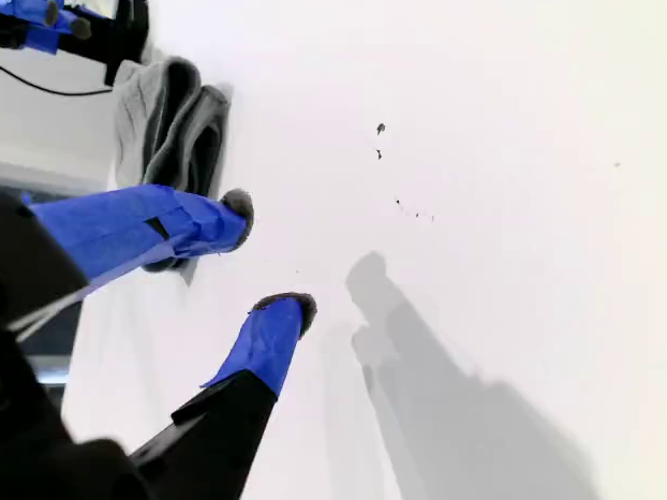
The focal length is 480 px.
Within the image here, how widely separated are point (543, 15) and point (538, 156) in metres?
0.034

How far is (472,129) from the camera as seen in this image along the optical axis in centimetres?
12.4

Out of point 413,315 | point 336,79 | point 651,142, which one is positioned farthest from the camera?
point 336,79

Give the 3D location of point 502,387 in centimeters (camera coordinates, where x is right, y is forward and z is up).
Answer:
(3.7, 10.7, -3.0)

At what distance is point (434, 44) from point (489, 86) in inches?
1.09

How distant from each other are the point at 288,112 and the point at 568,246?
14.0cm

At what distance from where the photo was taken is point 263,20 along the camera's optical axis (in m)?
0.243

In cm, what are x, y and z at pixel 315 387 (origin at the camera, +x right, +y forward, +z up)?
(-0.6, 16.3, -4.6)

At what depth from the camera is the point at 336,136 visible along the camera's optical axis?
0.576 feet

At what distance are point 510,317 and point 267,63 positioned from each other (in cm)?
17.7

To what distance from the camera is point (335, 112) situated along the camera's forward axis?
0.179 m

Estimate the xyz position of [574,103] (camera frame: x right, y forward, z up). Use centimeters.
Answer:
(5.1, 10.3, 3.1)

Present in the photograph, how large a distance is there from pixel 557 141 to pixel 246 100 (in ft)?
0.584

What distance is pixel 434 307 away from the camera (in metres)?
0.124

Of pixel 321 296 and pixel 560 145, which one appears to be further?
pixel 321 296

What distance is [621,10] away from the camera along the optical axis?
3.84 inches

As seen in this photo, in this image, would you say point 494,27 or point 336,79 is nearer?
point 494,27

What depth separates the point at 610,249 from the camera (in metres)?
0.092

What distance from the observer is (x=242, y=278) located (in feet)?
0.724

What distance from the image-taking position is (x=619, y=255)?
0.091 metres

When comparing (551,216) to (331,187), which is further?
(331,187)

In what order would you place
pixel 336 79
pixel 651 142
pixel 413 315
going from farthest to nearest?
pixel 336 79 → pixel 413 315 → pixel 651 142

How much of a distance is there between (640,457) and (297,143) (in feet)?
0.506
